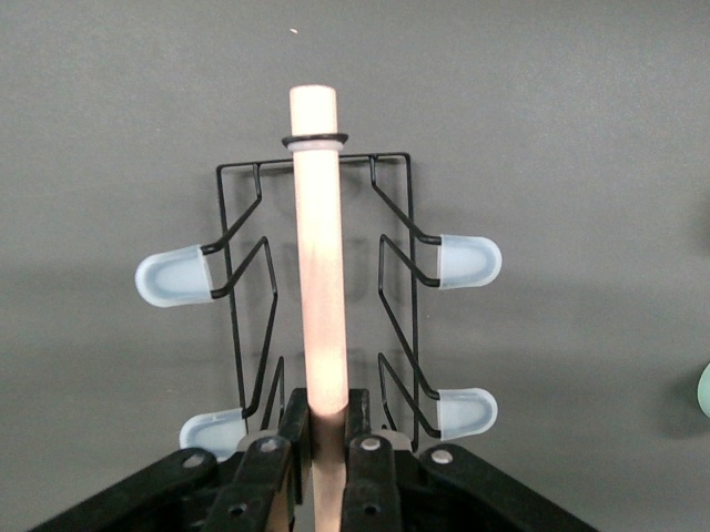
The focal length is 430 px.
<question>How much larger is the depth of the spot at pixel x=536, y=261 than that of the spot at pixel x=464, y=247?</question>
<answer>It's 6.9 in deeper.</answer>
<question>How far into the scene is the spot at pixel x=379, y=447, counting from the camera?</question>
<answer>It's 4.6 in away.</answer>
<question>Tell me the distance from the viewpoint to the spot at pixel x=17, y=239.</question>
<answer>Approximately 12.2 in.</answer>
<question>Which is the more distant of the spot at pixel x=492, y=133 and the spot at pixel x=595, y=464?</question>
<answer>The spot at pixel x=595, y=464 lies farther out.</answer>
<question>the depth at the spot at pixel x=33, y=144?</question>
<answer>11.7 in, roughly.</answer>
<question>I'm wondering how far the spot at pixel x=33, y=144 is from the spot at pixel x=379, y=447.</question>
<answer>12.8 in or so.</answer>
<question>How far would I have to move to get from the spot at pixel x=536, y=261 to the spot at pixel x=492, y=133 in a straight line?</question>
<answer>The distance is about 4.1 in.</answer>
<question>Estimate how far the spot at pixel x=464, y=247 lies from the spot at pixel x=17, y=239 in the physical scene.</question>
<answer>12.8 in</answer>
